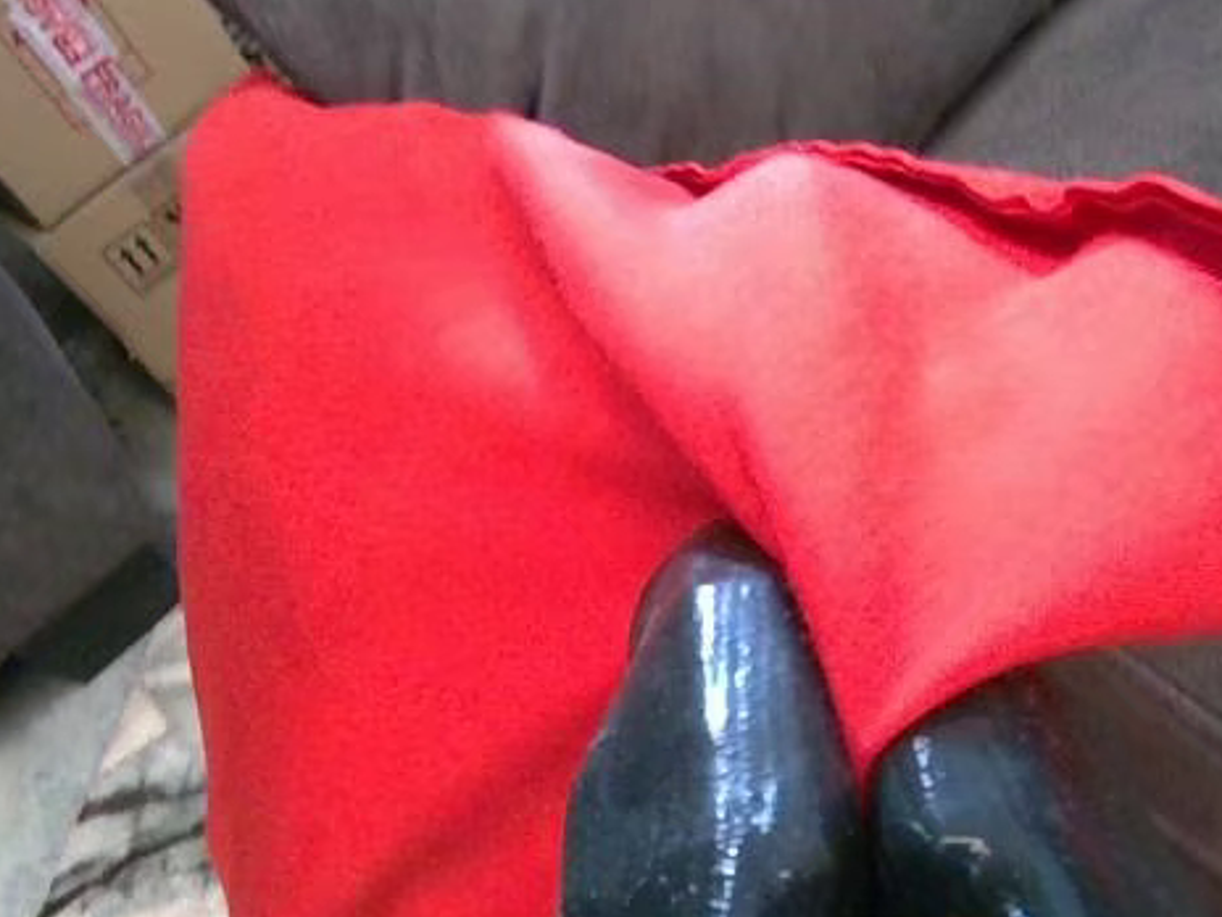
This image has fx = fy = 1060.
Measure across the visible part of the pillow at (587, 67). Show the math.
Physical span: about 18.8 cm
Endpoints: (280, 67), (986, 67)
Span in the image = 986 - 280 = 706 px
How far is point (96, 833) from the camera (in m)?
0.82
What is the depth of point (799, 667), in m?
0.06
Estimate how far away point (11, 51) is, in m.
0.82
